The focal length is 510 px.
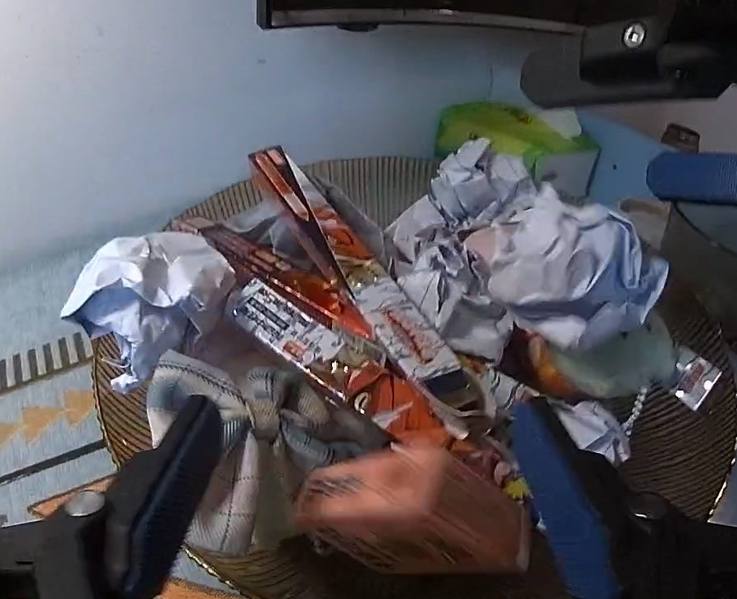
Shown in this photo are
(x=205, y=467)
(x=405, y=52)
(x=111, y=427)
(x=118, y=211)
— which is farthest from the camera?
(x=405, y=52)

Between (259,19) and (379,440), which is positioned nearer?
(379,440)

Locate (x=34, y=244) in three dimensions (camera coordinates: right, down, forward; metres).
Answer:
(-0.249, -0.038, 0.315)

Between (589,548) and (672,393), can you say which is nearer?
(589,548)

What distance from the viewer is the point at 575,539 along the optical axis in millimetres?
75

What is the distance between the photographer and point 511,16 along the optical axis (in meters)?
0.319

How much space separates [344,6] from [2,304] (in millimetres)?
294

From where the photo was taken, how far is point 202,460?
95 millimetres

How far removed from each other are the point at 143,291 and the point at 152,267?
0.011 m

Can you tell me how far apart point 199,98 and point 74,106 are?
95 mm

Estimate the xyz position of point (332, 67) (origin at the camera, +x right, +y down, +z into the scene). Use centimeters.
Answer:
(-3.0, -19.1, 38.6)

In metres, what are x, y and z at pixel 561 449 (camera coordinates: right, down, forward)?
(0.038, 0.030, 0.091)

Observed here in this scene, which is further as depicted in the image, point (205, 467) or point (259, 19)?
point (259, 19)

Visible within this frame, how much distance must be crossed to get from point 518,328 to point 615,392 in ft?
0.154

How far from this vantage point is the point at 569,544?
0.253ft

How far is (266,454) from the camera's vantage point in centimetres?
14.1

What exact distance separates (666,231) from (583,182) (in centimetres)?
16.6

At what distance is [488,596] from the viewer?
0.128 m

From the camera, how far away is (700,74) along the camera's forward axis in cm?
7.8

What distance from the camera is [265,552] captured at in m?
0.138

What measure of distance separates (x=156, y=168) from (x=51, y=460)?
23.0cm

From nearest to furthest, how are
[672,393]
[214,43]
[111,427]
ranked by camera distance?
1. [111,427]
2. [672,393]
3. [214,43]

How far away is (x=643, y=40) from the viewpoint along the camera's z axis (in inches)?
3.24
